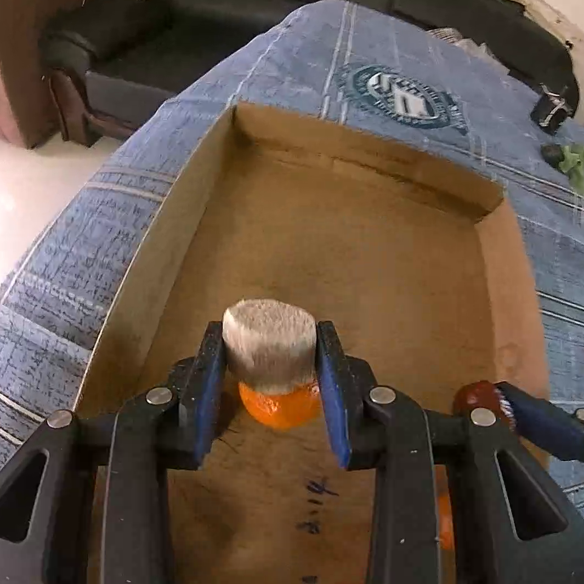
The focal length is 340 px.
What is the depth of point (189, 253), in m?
0.172
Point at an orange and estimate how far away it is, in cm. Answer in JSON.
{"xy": [282, 408], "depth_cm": 11.1}
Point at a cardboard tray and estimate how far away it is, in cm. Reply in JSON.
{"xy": [359, 159], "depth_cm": 21.1}
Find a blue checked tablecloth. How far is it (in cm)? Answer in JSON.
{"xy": [381, 55], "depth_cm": 37.3}
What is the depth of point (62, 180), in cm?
110.5
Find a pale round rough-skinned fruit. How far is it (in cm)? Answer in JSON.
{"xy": [268, 342], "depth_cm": 9.9}
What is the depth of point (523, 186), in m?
0.262
